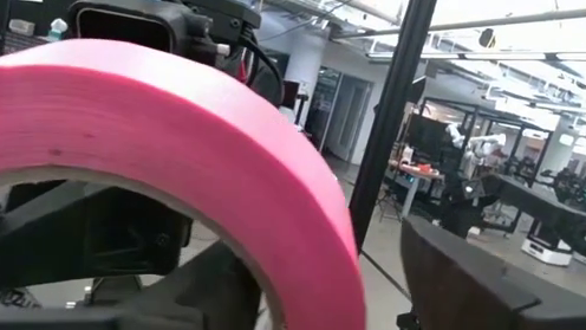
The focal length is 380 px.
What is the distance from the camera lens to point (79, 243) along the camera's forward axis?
0.418 feet

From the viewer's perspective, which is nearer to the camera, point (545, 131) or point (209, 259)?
point (209, 259)

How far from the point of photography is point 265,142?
71mm

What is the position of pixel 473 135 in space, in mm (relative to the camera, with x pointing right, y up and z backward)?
(2318, 379, -4860)

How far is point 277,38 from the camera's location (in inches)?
201.81

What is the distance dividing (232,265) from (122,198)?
3.41 inches

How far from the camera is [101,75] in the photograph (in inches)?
2.56

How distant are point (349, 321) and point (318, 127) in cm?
510.1

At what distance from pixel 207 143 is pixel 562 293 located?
0.07m

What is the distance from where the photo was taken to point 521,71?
4.92 meters

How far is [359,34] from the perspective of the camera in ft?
17.08

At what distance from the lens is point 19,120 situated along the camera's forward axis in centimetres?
6.6

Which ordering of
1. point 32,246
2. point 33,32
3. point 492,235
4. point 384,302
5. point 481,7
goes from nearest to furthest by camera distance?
point 32,246
point 384,302
point 33,32
point 481,7
point 492,235

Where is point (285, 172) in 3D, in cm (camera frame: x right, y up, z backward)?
(-0.1, -0.1, -7.1)

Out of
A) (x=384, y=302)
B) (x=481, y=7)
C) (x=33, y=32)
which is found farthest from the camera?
(x=481, y=7)

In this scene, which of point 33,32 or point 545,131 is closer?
point 33,32

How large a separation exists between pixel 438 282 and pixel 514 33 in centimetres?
564.0

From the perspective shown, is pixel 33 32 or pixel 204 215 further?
pixel 33 32

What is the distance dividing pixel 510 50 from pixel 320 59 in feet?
8.03

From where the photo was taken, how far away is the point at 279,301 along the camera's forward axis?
0.263 ft

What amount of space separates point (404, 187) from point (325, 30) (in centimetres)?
243.9

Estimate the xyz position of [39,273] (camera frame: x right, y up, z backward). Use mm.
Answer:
(-75, -32, -114)

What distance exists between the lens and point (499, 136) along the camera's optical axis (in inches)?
186.04
